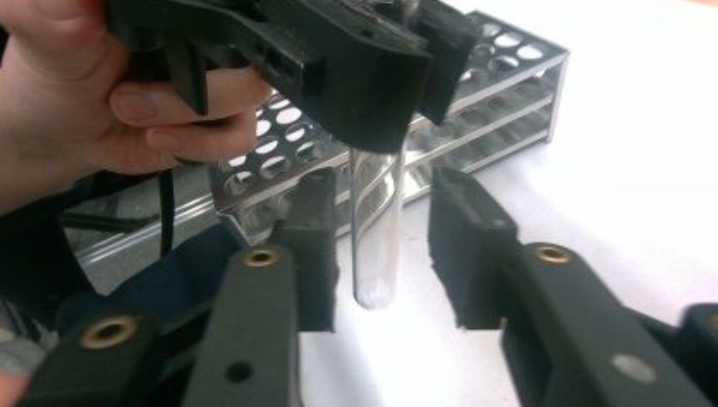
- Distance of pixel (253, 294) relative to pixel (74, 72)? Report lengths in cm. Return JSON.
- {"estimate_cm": 11.6}
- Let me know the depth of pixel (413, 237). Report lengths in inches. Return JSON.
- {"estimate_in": 10.1}
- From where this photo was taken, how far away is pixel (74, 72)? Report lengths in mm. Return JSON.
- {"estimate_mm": 123}
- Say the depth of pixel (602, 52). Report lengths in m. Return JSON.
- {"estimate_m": 0.356}
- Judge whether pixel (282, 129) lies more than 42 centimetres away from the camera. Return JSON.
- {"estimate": false}
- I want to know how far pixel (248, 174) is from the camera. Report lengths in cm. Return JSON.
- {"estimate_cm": 22.6}
